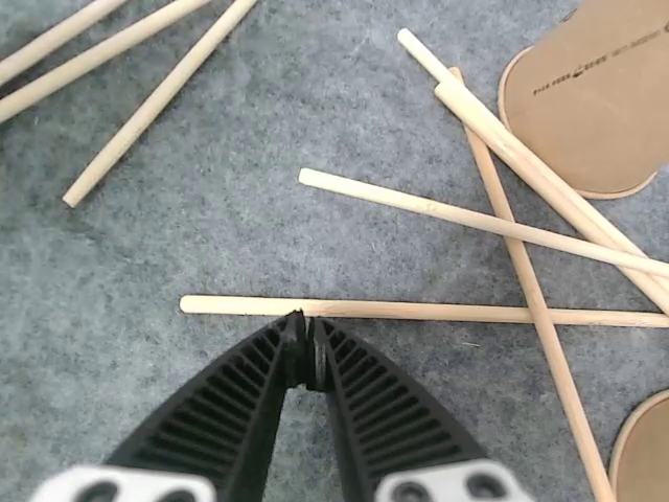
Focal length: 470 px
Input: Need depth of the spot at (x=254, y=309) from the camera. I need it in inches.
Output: 6.1in
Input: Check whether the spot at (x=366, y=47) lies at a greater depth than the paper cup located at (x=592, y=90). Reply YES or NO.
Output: YES
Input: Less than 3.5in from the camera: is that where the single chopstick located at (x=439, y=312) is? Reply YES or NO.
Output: NO
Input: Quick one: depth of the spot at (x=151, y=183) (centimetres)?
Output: 16.3cm
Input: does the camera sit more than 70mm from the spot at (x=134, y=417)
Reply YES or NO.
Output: YES
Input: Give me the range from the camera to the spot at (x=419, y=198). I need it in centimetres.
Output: 17.7cm
